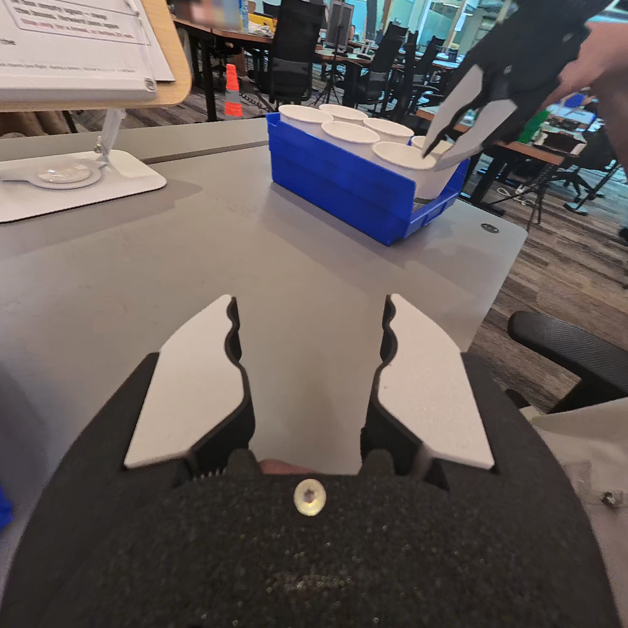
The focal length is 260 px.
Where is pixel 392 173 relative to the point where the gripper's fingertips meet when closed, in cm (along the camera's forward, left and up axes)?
(18.9, -10.0, 16.8)

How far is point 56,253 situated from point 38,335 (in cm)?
11.7

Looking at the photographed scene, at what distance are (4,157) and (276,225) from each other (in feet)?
1.39

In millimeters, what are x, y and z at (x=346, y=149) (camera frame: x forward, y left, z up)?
(377, -47, 236)

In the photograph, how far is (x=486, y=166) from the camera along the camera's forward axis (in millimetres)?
3349

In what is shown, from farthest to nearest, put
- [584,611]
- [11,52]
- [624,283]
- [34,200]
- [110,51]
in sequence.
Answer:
[624,283]
[34,200]
[110,51]
[11,52]
[584,611]

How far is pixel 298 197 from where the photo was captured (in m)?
0.47

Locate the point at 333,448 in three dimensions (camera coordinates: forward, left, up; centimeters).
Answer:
(20.0, -1.5, -10.2)

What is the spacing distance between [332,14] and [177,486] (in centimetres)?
386.3

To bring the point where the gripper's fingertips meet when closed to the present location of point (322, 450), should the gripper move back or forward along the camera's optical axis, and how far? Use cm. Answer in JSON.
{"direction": "forward", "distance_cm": 5.5}

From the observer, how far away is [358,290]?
0.33m

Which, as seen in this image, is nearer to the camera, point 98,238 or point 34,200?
point 98,238

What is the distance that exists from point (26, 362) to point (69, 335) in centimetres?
3.2

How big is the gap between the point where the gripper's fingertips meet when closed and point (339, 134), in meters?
0.34

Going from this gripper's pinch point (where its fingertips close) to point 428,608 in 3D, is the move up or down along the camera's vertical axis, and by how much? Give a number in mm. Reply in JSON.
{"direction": "down", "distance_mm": 51}

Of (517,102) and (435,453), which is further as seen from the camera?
(517,102)

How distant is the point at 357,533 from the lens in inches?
1.75

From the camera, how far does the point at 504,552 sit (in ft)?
0.14

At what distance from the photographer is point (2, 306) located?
235 mm

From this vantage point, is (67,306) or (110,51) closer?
(67,306)

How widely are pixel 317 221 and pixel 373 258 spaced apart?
0.376 ft

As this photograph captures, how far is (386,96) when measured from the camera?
3.53 meters

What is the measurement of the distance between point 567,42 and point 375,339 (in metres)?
0.32

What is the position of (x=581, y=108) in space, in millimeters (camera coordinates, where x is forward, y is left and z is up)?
(2658, -2697, 2070)

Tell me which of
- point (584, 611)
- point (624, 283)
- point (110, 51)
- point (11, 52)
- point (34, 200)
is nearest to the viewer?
point (584, 611)

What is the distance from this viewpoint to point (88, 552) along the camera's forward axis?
0.04 metres

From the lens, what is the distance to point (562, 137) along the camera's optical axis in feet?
3.93
